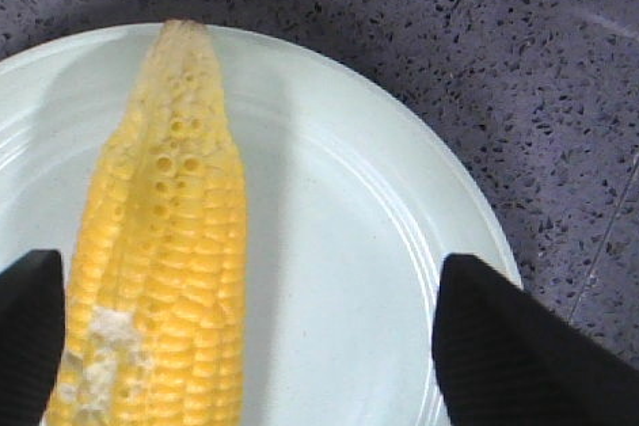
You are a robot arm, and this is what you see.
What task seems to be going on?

The gripper seems to be either picking up the corn from the plate or placing it there.

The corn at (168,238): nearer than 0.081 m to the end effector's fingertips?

yes

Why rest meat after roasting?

Resting lets the juices settle, so less liquid runs out when the meat is cut.

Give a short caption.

An ear of yellow corn rests on a pale plate between dark gripper fingers.

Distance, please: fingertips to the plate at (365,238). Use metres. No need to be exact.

0.08 m.

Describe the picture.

A close view from above shows a yellow corn cob on a round, pale plate, set on a speckled purple-grey surface, with two dark gripper fingers at the lower edges.

